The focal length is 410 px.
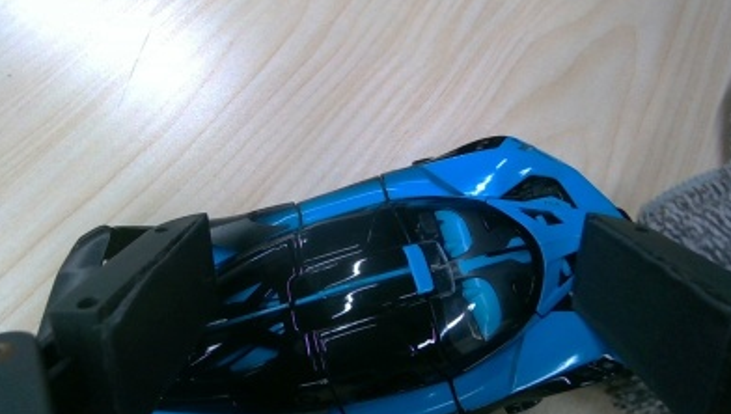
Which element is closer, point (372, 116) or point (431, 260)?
point (431, 260)

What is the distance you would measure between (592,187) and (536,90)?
0.062 m

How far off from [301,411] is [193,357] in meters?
0.024

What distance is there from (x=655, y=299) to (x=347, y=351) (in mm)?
55

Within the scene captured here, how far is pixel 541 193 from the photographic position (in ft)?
0.357

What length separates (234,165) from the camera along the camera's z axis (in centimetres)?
14.5

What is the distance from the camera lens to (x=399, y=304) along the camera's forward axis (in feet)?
0.301

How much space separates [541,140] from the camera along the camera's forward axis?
14.2 cm

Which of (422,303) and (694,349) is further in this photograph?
(422,303)

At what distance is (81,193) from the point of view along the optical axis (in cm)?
14.5

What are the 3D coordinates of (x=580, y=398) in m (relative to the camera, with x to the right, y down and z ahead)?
(0.057, 0.051, 0.108)

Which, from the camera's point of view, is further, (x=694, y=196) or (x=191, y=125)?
(x=191, y=125)

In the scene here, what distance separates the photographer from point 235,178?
0.143 m

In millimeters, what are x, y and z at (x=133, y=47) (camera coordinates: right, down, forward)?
(-103, -71, 174)

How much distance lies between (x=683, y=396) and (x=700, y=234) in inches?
2.72

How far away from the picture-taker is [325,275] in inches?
3.34

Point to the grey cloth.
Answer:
[696, 215]

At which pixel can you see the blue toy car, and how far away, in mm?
(407,291), 91 mm

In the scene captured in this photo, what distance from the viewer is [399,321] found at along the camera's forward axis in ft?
0.298
